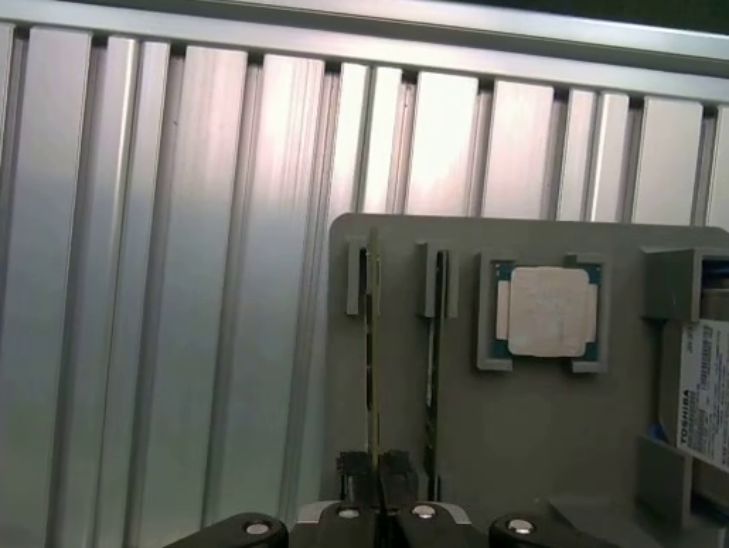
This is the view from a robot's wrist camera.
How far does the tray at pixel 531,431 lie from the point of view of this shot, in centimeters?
28.0 centimeters
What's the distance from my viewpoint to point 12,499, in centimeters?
27.4 centimeters
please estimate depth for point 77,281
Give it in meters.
0.280 meters
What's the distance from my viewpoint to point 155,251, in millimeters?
282 millimeters
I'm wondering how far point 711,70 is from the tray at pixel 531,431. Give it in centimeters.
21.2 centimeters
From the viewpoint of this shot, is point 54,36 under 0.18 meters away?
no
